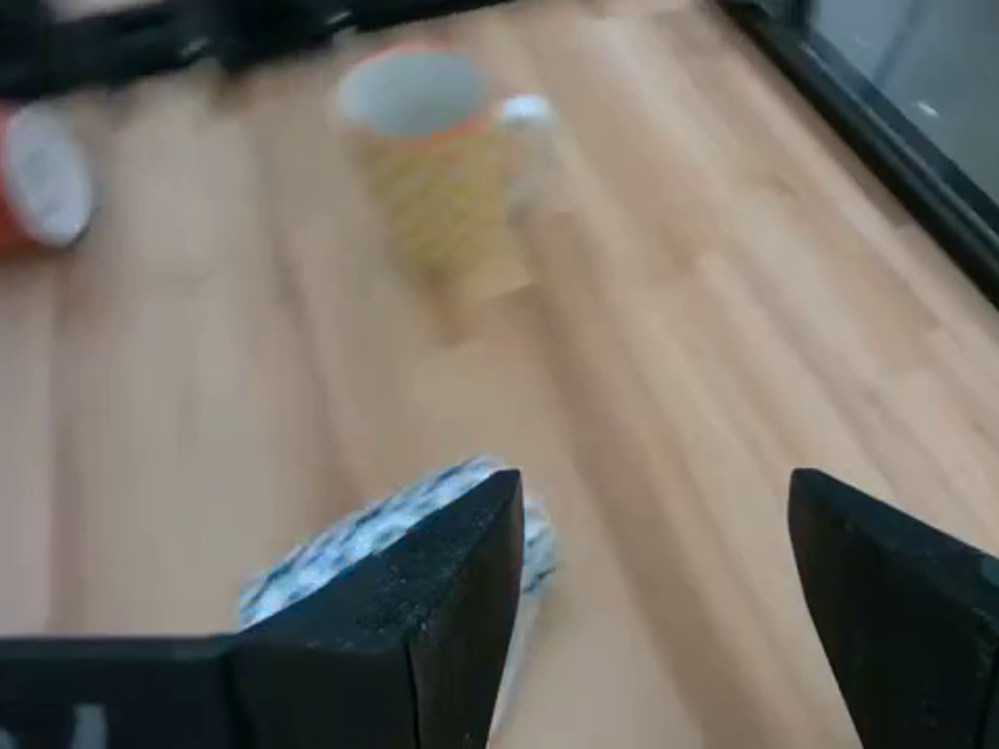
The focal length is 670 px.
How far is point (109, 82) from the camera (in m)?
0.509
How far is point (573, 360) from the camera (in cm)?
38.4
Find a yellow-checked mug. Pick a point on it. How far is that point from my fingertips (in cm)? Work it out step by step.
Where the fingertips would meet: at (668, 495), depth ≈ 10.9 cm
Yellow-checked mug: at (442, 138), depth ≈ 32.4 cm
Forward = object depth − fingertip depth = 32.4 − 10.9 = 21.5 cm
Right of the fingertips ≈ -8.8 cm
Down from the fingertips ≈ -13.5 cm
Straight-line distance = √(forward² + right² + down²) = √(21.5² + (-8.8)² + (-13.5)²) = 26.9 cm
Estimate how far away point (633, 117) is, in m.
0.503
